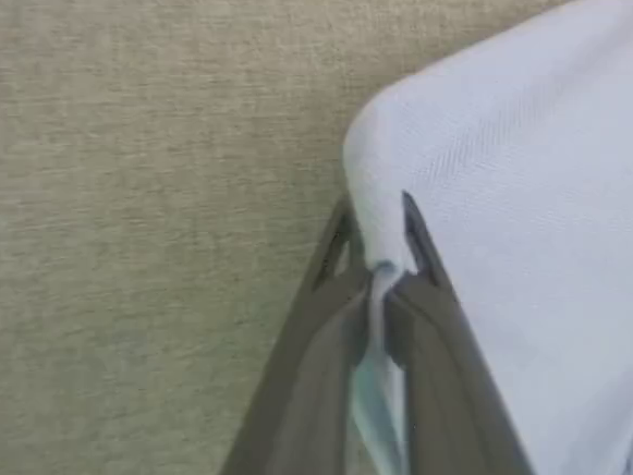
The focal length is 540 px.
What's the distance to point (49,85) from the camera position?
13.3 centimetres.
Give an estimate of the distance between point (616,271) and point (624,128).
4.3 centimetres.
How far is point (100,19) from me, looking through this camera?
13.4 centimetres.
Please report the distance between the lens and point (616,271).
15.6 centimetres.
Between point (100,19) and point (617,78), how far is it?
14.5 centimetres.
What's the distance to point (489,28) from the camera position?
15.4 centimetres.
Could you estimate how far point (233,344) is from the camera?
14.3 centimetres.
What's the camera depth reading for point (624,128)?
15.2 centimetres.
